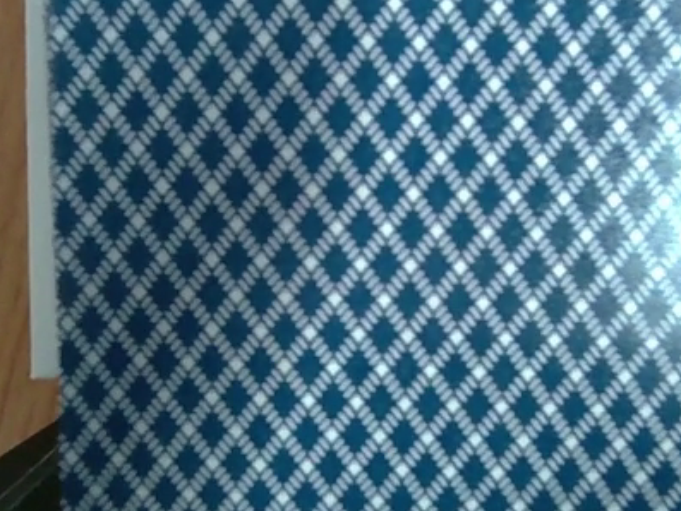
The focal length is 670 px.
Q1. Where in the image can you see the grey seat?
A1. not in view

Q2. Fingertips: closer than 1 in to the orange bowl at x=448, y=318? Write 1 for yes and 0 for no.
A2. orange bowl not found

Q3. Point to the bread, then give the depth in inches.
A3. not in the image

